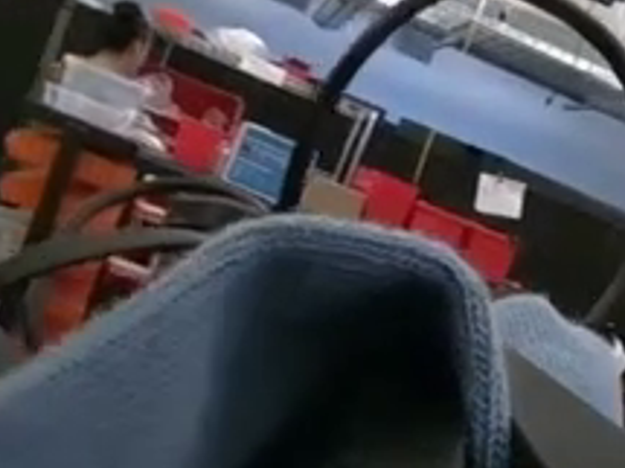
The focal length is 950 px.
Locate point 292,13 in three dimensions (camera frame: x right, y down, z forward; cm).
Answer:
(-10.8, -123.9, 526.8)

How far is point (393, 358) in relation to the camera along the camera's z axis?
94mm

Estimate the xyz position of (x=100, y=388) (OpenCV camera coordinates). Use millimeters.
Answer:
(-19, 14, 86)

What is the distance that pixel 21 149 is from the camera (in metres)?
2.839

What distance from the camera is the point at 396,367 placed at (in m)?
0.094

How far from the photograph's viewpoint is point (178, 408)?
0.292ft

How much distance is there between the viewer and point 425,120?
5.347 m

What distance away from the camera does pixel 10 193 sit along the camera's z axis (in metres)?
2.821

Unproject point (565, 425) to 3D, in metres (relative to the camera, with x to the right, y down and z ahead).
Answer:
(0.022, 0.017, 0.081)

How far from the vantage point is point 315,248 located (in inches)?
3.63

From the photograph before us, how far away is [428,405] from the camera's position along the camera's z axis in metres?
0.086

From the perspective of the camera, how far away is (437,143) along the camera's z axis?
5290mm
